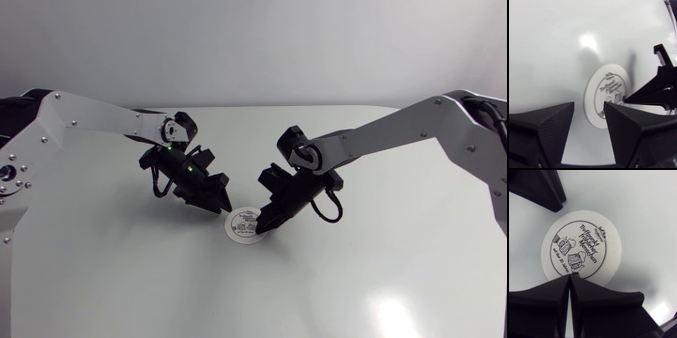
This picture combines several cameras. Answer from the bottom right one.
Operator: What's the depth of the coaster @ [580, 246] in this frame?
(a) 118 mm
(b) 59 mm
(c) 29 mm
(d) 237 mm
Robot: a
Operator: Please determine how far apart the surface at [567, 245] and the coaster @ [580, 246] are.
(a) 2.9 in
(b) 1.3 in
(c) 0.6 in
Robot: c
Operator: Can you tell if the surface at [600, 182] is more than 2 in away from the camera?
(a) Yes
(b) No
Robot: a
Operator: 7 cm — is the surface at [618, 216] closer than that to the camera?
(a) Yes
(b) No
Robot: b
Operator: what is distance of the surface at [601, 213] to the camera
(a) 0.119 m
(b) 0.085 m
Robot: a
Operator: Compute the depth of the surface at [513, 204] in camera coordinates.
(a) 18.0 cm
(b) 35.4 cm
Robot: a
